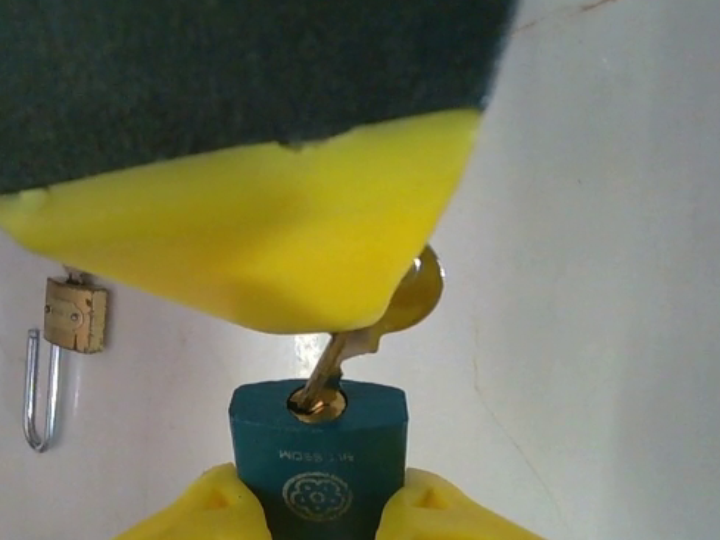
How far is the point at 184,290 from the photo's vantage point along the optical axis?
0.157 ft

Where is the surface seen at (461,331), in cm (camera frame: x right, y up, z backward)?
(2.9, -1.8, -16.7)

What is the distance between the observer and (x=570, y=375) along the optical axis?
0.155 metres

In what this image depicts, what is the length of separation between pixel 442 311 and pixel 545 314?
28 mm

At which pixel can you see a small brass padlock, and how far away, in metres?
(77, 315), 0.216 metres

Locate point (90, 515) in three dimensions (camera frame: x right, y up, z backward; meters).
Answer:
(-0.115, -0.105, -0.233)

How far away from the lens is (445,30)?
3.3cm

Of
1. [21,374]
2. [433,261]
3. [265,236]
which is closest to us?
[265,236]

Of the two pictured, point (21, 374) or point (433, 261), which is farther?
point (21, 374)

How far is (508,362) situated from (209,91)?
14.1 cm

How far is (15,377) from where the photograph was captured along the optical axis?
0.827ft

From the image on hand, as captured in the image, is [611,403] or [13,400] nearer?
[611,403]

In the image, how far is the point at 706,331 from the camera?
14.3 cm

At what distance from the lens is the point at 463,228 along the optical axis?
0.545 feet

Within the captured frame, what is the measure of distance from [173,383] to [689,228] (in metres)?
0.172

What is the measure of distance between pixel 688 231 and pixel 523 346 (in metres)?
0.048

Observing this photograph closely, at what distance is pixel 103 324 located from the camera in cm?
22.3

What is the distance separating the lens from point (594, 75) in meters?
0.152
